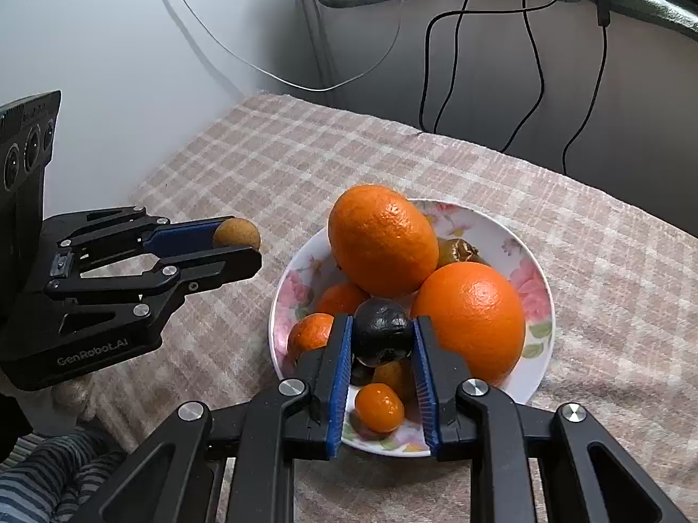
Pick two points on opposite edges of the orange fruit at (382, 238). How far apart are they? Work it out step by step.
Real size ≈ 5.6 cm
Endpoints: (347, 275), (413, 206)
Apparent size = √((413 − 347)² + (275 − 206)²) = 95 px
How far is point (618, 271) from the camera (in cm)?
22.0
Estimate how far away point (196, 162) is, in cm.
39.7
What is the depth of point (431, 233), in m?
0.19
